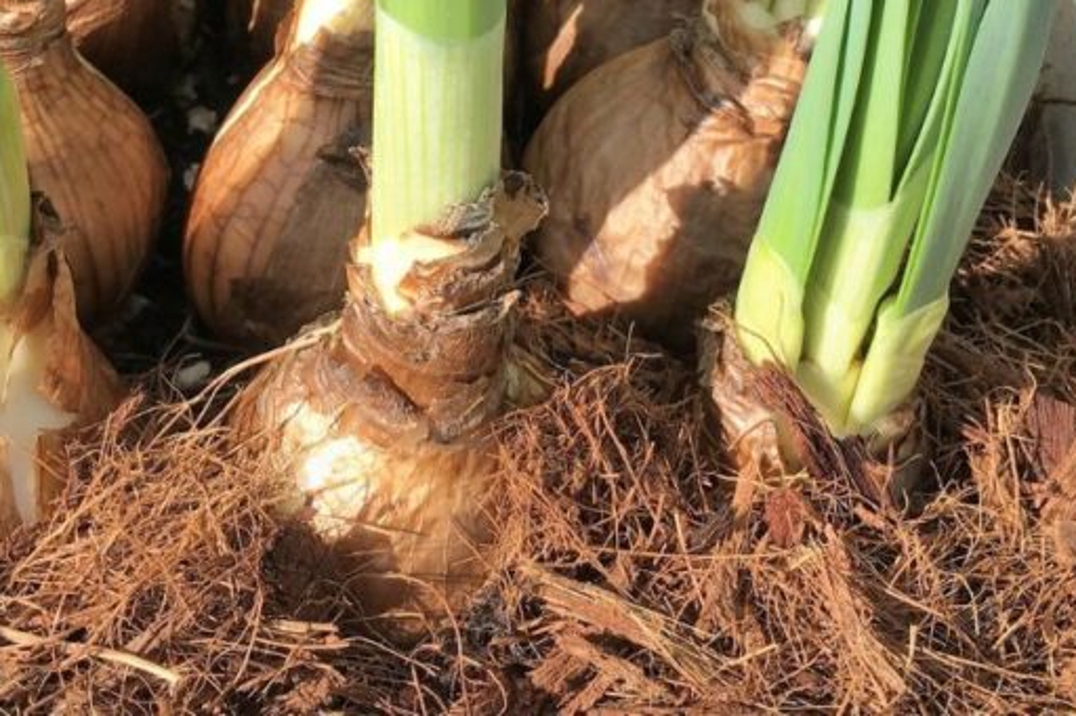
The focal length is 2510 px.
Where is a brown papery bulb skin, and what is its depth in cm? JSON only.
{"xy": [406, 420], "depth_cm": 45.4}
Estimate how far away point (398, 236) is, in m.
0.437
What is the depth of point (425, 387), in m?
0.453
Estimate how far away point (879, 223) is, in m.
0.438
